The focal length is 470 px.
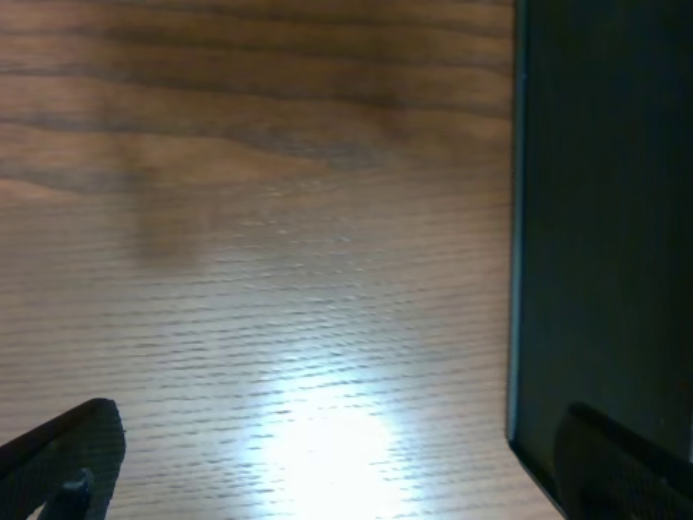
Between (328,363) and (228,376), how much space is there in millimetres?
37

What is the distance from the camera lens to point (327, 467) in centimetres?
18.5

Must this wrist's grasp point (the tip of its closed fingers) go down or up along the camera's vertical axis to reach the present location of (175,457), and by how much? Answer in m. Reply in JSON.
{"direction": "down", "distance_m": 0.040}

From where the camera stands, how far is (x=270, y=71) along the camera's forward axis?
0.15 metres

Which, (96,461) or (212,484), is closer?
(96,461)

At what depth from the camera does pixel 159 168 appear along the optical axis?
0.505 feet

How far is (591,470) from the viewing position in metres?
0.08

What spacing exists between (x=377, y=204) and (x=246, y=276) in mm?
53

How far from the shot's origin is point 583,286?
0.14 meters

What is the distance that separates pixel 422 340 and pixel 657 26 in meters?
0.12

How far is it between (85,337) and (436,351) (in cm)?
12.8

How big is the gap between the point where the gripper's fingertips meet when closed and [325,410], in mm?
88

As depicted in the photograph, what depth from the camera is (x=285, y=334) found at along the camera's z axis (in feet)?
0.56

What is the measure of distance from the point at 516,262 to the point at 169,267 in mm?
126

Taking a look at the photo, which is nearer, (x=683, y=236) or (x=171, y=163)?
(x=683, y=236)

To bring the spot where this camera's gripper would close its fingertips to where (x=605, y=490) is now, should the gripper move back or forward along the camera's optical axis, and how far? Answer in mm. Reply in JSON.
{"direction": "back", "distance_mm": 18}

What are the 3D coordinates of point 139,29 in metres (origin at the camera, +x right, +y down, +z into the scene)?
(-0.065, -0.073, 0.145)

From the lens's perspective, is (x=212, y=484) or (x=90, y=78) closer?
(x=90, y=78)

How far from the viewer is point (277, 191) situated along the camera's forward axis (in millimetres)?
161

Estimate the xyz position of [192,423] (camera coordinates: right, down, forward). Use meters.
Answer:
(-0.057, 0.061, 0.173)

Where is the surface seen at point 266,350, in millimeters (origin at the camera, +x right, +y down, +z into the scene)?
(-30, 33, 172)

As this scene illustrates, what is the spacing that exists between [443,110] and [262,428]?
5.29 inches

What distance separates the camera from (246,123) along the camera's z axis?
0.15 metres

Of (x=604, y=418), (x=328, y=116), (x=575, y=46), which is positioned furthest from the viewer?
(x=328, y=116)

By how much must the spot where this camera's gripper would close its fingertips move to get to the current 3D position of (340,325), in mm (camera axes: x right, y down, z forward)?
(1, -10, 79)

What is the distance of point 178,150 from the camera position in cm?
15.4

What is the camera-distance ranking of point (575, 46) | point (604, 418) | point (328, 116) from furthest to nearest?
1. point (328, 116)
2. point (575, 46)
3. point (604, 418)
